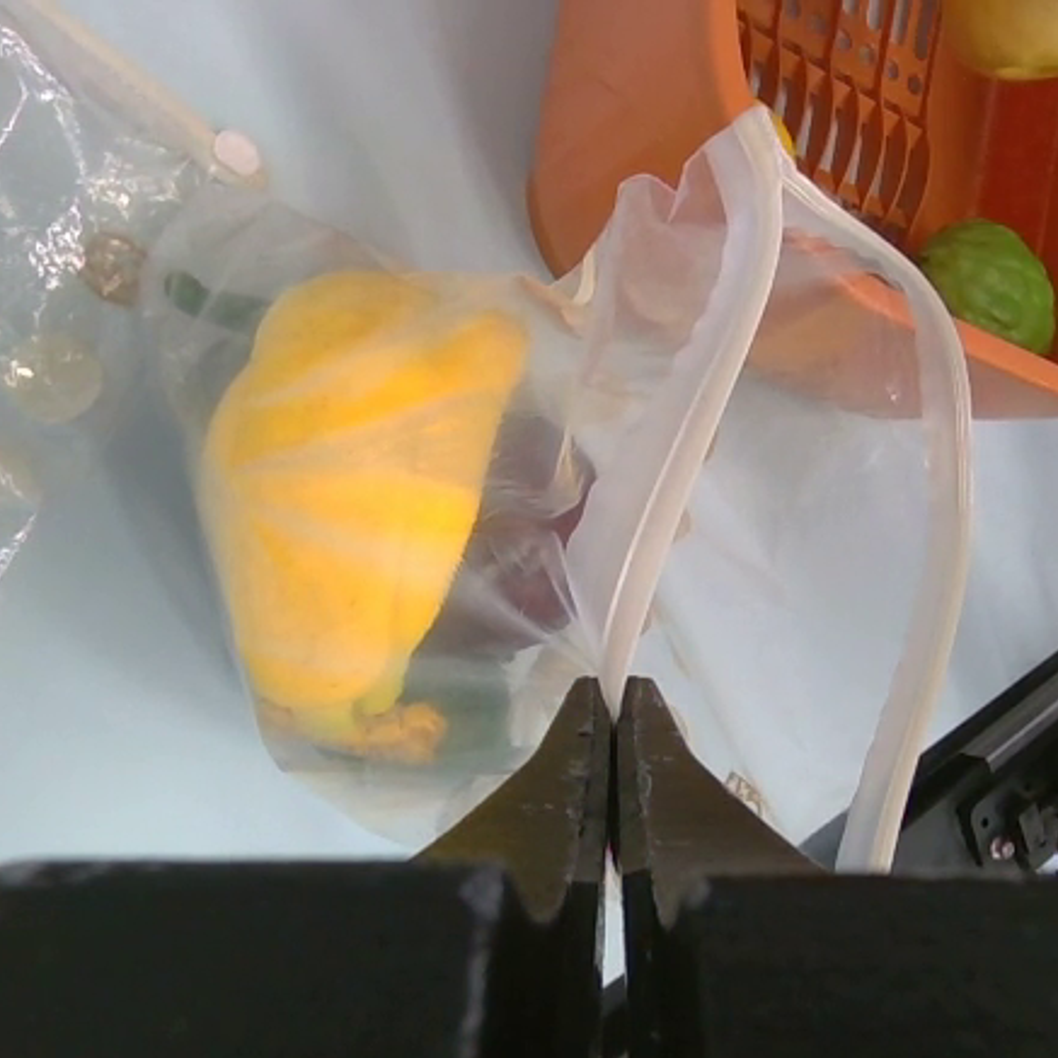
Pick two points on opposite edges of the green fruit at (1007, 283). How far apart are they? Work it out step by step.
True size ≈ 6.0 cm
Edges: (926, 246), (1054, 305)
Size in pixels = √((1054 - 926)² + (305 - 246)²) = 141 px
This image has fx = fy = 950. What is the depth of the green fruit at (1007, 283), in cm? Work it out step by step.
Distance = focal length × true size / size in pixels = 950 × 6.0 / 141 = 40.4 cm
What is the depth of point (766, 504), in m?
0.457
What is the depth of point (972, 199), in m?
0.481
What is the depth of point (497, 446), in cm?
24.5
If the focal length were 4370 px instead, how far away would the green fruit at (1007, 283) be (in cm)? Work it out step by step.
Distance = focal length × true size / size in pixels = 4370 × 6.0 / 141 = 186.0 cm
